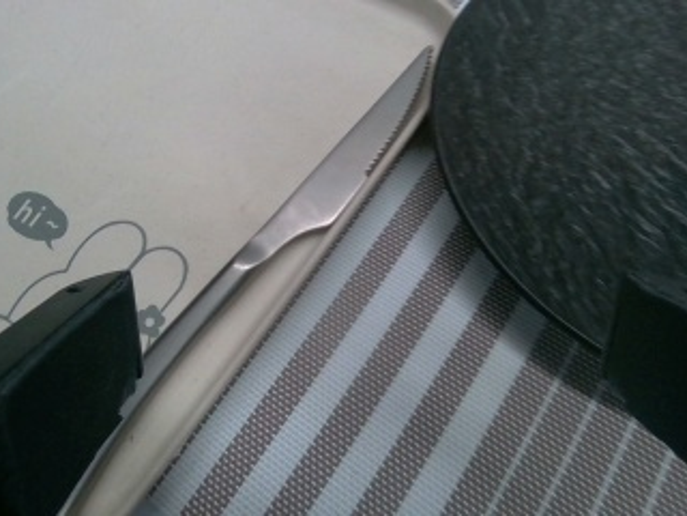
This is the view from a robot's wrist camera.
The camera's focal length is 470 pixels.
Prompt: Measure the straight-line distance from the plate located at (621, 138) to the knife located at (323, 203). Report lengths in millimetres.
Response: approx 119 mm

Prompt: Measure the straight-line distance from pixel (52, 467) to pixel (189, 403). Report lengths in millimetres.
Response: approx 103 mm

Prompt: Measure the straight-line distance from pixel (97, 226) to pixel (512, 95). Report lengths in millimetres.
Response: approx 177 mm

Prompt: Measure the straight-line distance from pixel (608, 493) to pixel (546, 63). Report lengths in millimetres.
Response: approx 161 mm

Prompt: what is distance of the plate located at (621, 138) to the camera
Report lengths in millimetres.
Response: Around 184 mm.

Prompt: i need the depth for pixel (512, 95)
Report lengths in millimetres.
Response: Roughly 187 mm.

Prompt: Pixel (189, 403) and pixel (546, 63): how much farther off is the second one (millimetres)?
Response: Around 32 mm deeper.

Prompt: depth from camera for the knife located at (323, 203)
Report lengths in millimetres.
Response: Depth: 192 mm.

